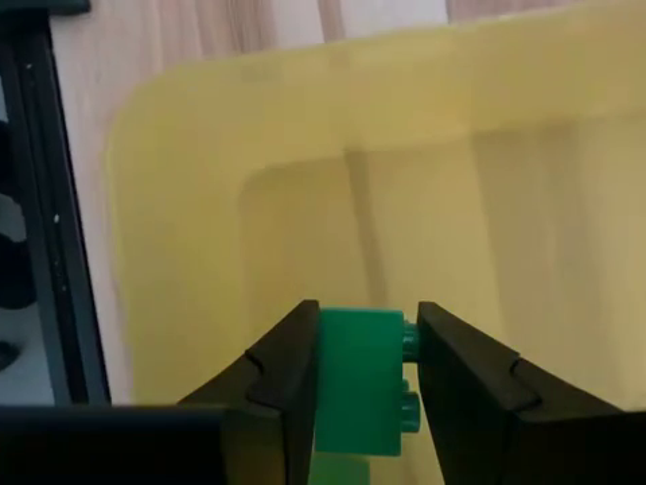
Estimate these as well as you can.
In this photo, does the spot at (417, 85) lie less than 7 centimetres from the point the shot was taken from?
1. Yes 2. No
2
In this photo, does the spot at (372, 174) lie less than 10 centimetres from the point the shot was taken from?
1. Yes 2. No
2
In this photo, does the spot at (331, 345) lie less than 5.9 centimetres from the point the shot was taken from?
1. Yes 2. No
2
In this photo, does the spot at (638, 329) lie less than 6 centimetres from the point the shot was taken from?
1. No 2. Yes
1
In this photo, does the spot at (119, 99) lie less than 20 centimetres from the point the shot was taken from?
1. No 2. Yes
2
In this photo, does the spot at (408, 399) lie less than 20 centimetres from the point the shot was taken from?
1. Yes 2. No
1
